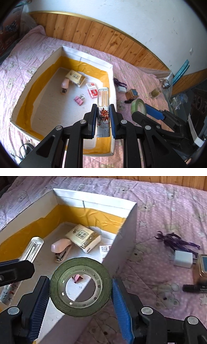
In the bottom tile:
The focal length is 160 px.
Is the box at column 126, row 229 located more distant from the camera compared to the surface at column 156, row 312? Yes
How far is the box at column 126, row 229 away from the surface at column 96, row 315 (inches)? They're about 7 in apart.
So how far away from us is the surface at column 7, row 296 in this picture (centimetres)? Its depth is about 14 cm.
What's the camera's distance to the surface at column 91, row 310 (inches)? The surface at column 91, row 310 sits about 5 in away.
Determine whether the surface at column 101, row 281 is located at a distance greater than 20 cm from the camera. No
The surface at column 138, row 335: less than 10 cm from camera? Yes
